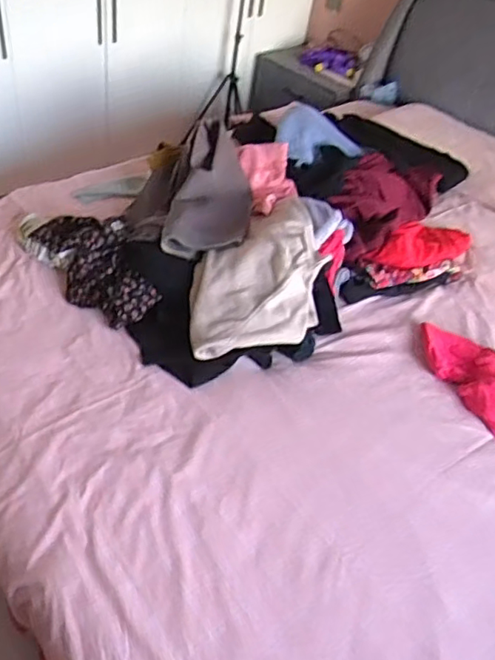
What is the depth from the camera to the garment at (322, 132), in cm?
174.2
